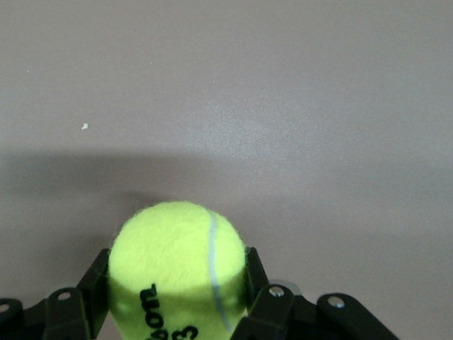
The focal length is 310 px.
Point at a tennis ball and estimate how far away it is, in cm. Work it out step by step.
Location: (176, 258)
Endpoints: (109, 270), (244, 270)
Span in the image = 244 - 109 = 135 px
Physical span ≈ 5.8 cm
Depth = focal length · physical span / span in the image = 310 · 5.8 / 135 = 13.3 cm
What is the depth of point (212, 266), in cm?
12.5
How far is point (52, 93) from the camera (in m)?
0.223
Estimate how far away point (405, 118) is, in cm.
23.0
